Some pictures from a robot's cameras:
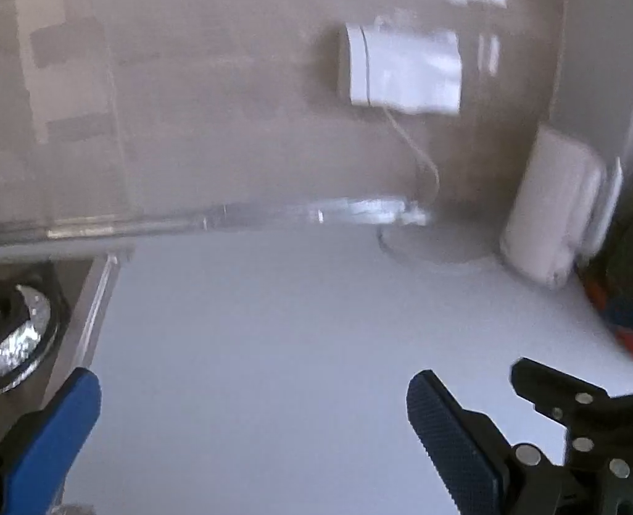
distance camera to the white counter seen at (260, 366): 39.9 centimetres.
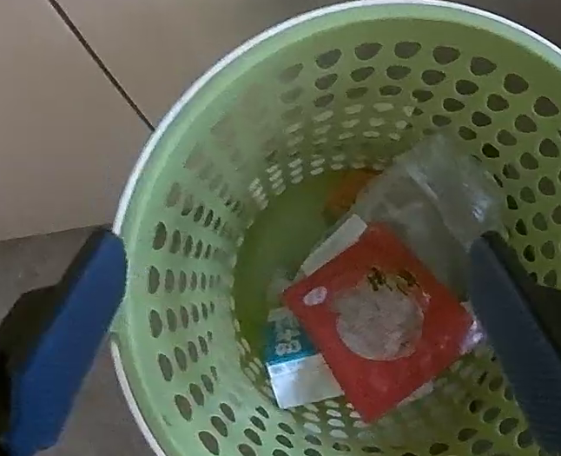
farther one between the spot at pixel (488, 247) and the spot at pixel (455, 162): The spot at pixel (455, 162).
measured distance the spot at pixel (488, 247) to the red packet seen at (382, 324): 27.8 centimetres.
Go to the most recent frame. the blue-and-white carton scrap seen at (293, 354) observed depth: 37.0 centimetres.
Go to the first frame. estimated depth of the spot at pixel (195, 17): 42.9 centimetres.
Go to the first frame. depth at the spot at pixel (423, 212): 70.1 centimetres.
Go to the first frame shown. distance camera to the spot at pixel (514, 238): 58.5 centimetres.
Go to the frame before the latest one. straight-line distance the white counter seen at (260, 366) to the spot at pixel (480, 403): 25.4 centimetres.
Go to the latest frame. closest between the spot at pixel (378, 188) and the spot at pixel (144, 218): The spot at pixel (144, 218).
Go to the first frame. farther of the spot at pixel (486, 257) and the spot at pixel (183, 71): The spot at pixel (486, 257).
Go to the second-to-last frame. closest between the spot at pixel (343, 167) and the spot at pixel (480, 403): The spot at pixel (480, 403).
